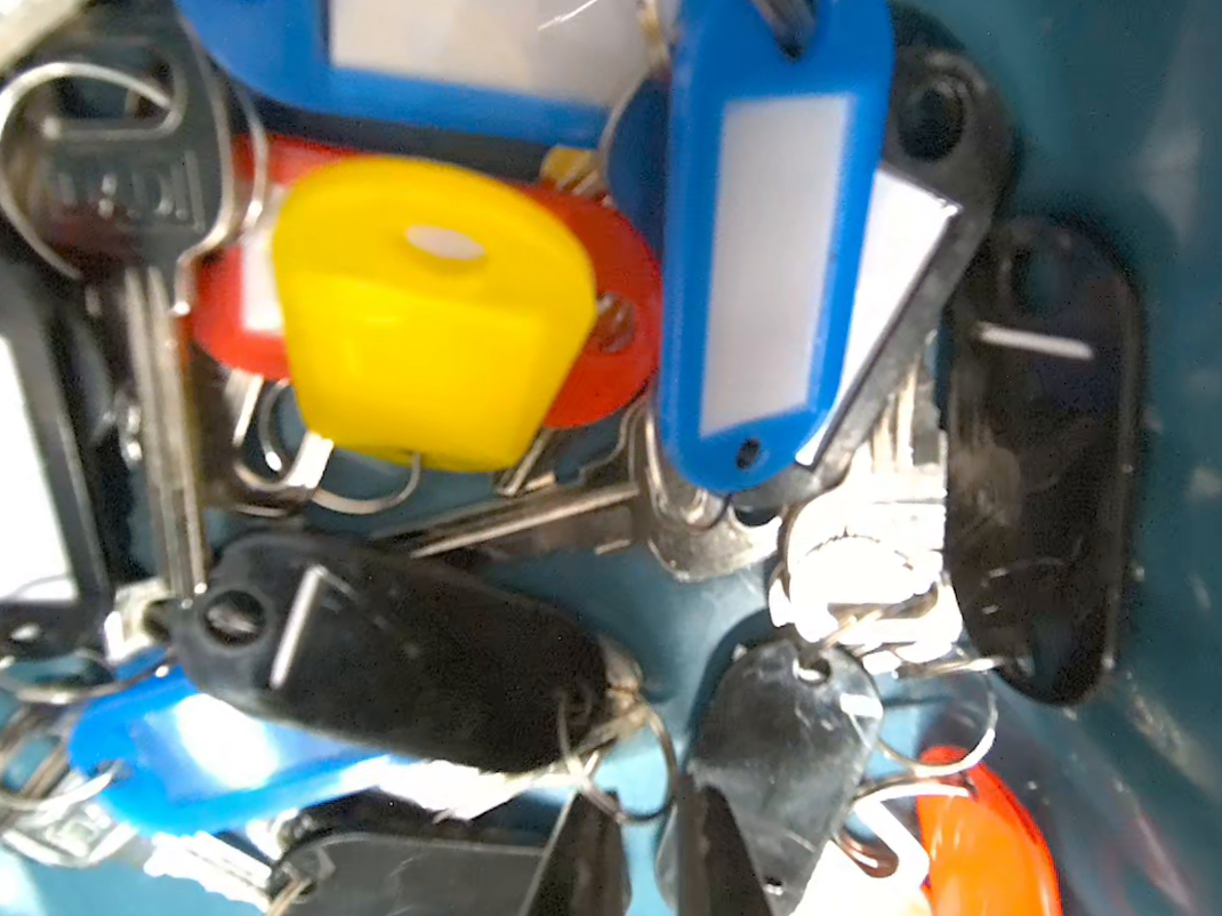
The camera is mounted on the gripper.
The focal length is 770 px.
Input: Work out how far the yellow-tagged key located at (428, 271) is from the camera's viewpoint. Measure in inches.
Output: 2.5 inches.
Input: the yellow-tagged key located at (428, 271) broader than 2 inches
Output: Nope.
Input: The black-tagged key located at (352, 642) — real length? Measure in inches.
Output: 1.9 inches.
